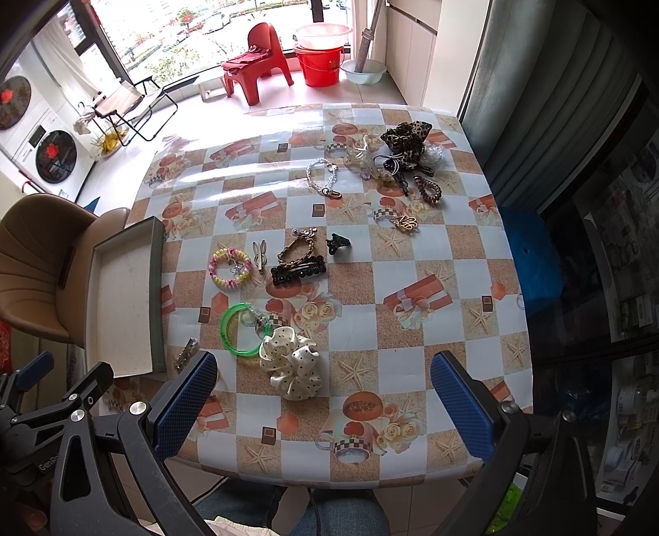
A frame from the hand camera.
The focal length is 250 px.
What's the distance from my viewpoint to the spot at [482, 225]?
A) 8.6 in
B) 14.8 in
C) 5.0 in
B) 14.8 in
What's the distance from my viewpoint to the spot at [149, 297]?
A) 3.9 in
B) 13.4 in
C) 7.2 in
B) 13.4 in
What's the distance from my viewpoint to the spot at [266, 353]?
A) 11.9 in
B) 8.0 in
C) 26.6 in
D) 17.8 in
A) 11.9 in
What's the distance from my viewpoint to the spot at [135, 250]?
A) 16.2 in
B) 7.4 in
A) 16.2 in
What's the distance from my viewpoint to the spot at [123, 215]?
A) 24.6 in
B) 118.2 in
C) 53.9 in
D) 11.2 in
A) 24.6 in
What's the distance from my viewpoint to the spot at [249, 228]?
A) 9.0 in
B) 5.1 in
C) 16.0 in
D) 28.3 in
C) 16.0 in
